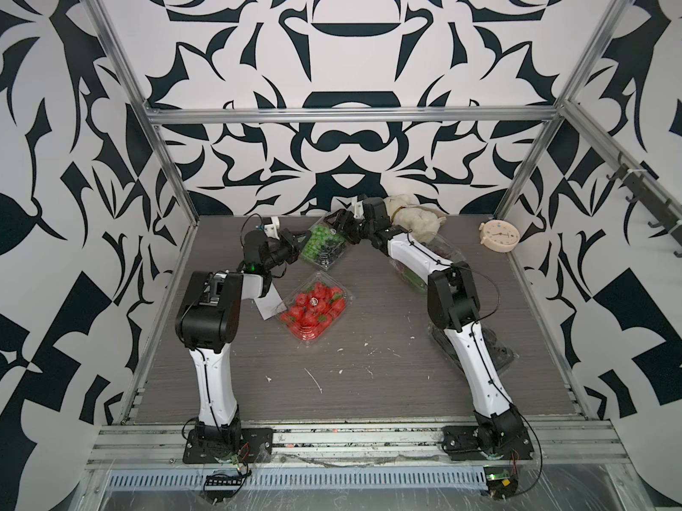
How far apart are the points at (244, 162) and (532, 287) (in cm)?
106.1
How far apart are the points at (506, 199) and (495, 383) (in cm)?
76.1
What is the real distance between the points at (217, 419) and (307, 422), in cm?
25.7
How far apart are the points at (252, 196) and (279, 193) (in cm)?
9.8
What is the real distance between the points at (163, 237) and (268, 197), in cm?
38.2
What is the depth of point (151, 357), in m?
0.91
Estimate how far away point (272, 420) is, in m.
0.80
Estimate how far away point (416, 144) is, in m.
1.05
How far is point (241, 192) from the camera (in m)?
1.18
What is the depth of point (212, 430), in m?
0.64
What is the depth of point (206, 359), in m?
0.58
